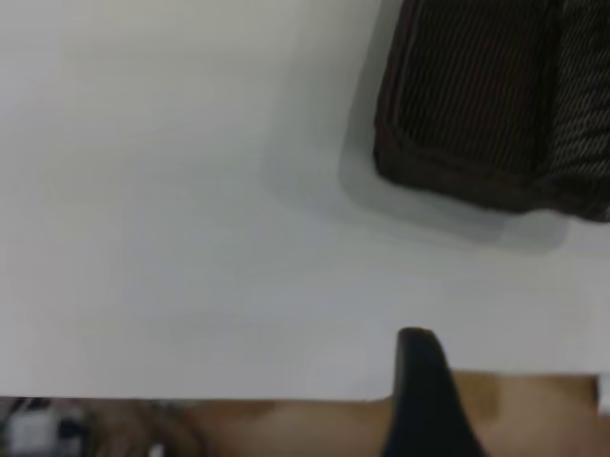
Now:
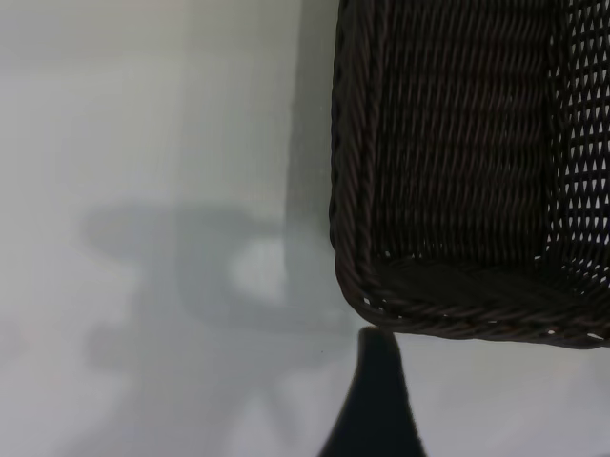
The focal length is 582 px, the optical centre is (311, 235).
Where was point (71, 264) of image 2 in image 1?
[192, 147]
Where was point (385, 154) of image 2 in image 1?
[420, 113]
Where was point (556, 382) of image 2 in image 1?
[541, 308]
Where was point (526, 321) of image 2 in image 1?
[503, 181]
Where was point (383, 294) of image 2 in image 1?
[404, 142]
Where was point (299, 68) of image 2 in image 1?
[367, 55]
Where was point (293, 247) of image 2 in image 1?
[345, 166]
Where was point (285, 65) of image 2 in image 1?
[357, 52]
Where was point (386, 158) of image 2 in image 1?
[420, 116]
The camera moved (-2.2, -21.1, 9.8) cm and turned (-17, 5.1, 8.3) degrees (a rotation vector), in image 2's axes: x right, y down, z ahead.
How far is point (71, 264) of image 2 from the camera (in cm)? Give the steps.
Same point in image 1: (192, 147)
Lens distortion: small
With the camera's turn undone = (192, 147) rotated by (17, -5.1, -8.3) degrees = (96, -23)
Shift in y = -23 - 264 = -287 px
Pixels from centre = -23 - 235 = -258 px
Depth = (focal length * move down - pixels from centre * move ahead) / shift = (582 * (-21.1) - (-258) * 9.8) / (-287) = (-12280.2 - (-2528.4)) / (-287) = -9751.8 / (-287) = 34.0 cm
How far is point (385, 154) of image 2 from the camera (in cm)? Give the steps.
Same point in image 1: (420, 113)
Lens distortion: small
With the camera's turn undone = (420, 113) rotated by (17, -5.1, -8.3) degrees = (343, -95)
Shift in y = -95 - 154 = -249 px
Pixels from centre = -95 - 235 = -330 px
Depth = (focal length * move down - pixels from centre * move ahead) / shift = (582 * (-21.1) - (-330) * 9.8) / (-249) = (-12280.2 - (-3234)) / (-249) = -9046.2 / (-249) = 36.3 cm
